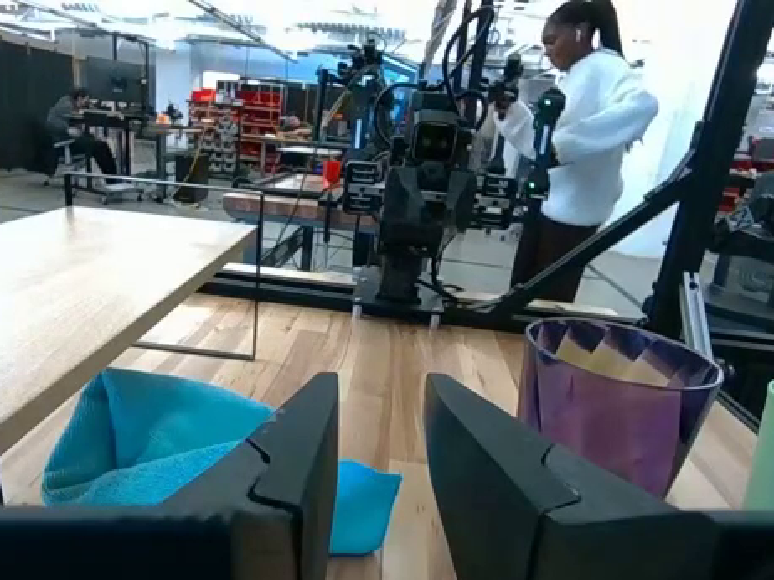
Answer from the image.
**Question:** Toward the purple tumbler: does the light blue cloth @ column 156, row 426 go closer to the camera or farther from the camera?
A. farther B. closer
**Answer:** B.

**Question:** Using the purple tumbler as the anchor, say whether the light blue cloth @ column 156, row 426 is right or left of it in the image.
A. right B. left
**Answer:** B.

